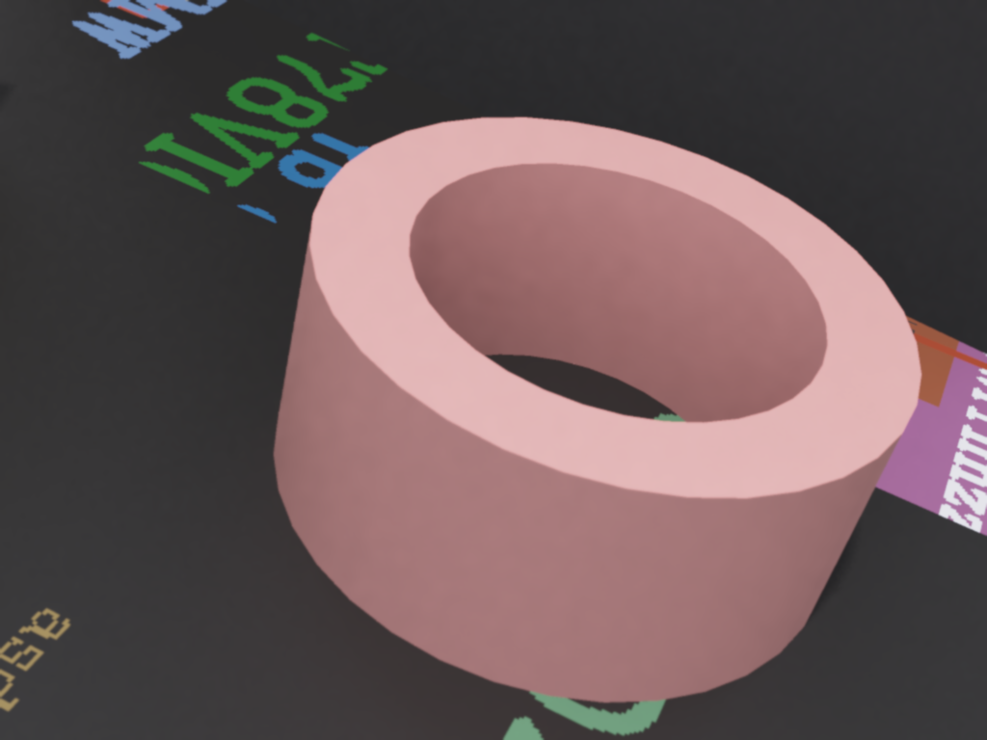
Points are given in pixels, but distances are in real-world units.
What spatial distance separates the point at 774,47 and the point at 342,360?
0.164 metres

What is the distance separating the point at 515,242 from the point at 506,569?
3.45 inches

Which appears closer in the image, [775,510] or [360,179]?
[775,510]

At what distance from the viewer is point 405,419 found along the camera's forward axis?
0.758 ft

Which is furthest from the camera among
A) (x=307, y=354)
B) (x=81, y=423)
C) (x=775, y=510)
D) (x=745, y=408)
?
(x=745, y=408)

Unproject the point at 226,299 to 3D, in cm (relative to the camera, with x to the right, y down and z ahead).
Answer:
(-5.6, -1.5, 31.6)

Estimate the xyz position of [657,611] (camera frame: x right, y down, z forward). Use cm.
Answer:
(2.6, 3.8, 23.9)

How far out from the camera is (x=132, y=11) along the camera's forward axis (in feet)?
1.331

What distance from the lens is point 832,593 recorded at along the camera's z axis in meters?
0.286

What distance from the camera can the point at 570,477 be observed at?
22.2 centimetres

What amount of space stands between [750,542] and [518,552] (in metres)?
0.036

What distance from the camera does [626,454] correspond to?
8.98 inches

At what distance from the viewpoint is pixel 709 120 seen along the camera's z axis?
37.1 centimetres

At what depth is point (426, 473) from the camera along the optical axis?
0.764ft

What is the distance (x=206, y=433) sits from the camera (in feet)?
0.927

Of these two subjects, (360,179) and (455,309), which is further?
(455,309)

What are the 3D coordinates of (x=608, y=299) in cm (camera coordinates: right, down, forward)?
(2.4, -1.5, 31.4)

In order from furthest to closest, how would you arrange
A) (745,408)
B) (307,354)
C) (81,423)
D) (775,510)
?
(745,408), (81,423), (307,354), (775,510)

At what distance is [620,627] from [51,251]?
0.151m

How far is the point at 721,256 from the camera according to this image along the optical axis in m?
0.297

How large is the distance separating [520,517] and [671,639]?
36 millimetres

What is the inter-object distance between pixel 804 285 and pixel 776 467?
5.7 centimetres
